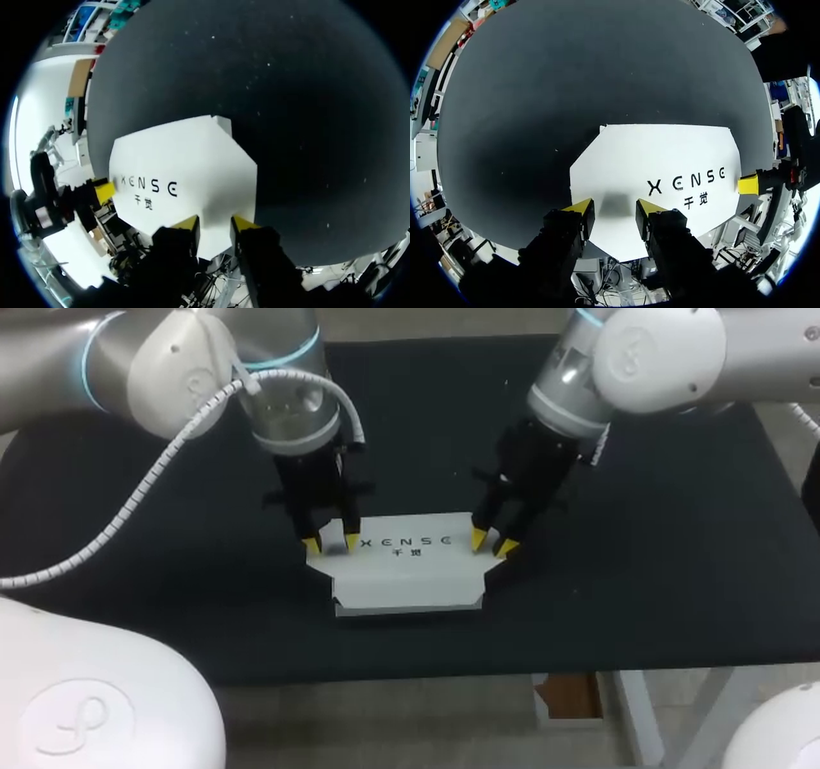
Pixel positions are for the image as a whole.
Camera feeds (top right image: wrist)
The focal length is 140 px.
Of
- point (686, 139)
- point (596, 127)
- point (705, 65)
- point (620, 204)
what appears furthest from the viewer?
point (705, 65)

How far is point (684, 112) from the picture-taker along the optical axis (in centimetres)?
18.6

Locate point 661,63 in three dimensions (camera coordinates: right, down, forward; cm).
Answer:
(7.4, -14.3, 18.0)

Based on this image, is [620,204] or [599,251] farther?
[599,251]

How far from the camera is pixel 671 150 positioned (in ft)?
0.476

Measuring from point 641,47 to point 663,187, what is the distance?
0.216 metres

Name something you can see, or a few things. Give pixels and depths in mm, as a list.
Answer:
- white panel (666, 173): 140 mm

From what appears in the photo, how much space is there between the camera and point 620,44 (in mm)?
171

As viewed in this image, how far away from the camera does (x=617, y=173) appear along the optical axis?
0.122 m

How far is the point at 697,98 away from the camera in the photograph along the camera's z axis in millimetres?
189

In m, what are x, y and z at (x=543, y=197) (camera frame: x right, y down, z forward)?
(-0.101, 0.065, 0.162)

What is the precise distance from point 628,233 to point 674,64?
10.33 inches

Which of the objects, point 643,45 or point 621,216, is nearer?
point 621,216

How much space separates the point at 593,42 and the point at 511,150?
0.210 m

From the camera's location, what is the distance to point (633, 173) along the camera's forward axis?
133mm

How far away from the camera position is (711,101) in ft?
0.637

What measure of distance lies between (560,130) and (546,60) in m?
0.122

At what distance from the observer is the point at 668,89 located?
0.596 feet
